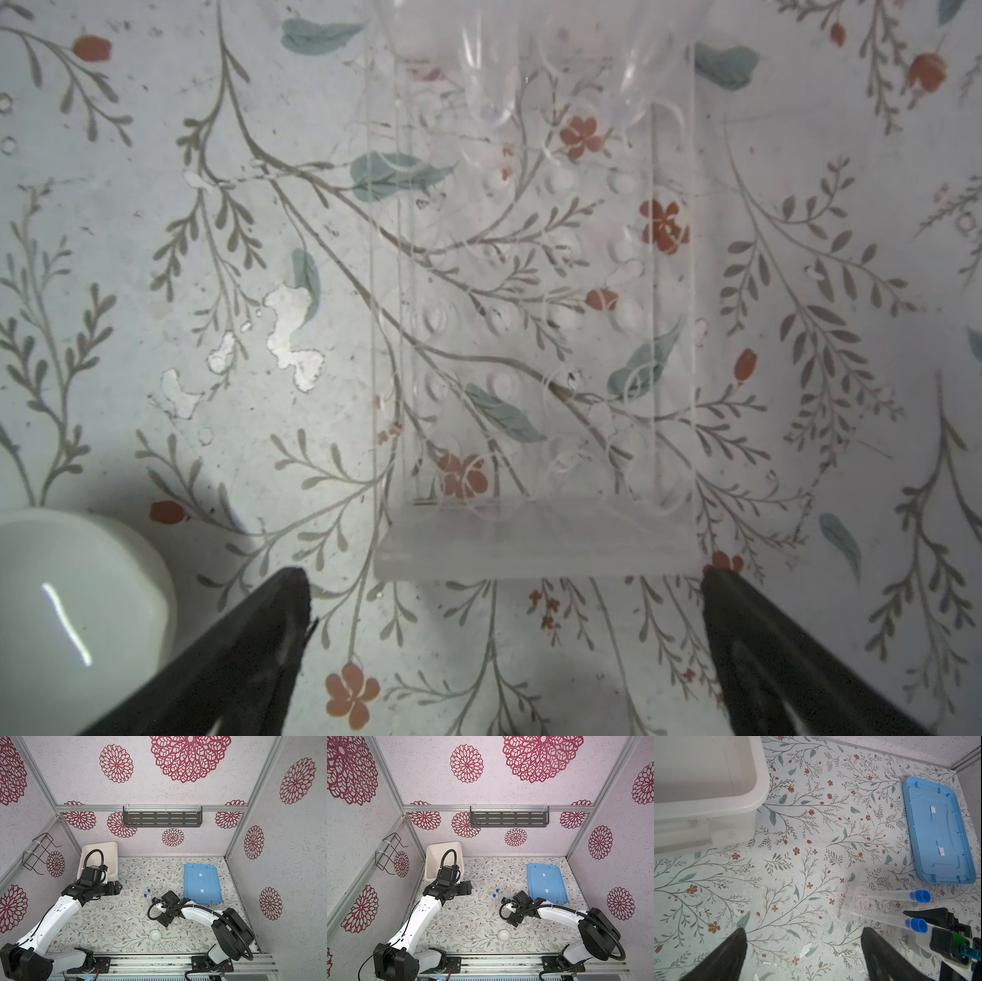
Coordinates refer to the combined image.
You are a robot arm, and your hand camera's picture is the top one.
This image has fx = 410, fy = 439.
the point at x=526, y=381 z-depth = 12.7 cm
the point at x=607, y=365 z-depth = 12.7 cm
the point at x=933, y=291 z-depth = 12.3 cm
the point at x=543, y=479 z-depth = 12.9 cm
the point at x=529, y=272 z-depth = 12.6 cm
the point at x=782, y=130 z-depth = 12.2 cm
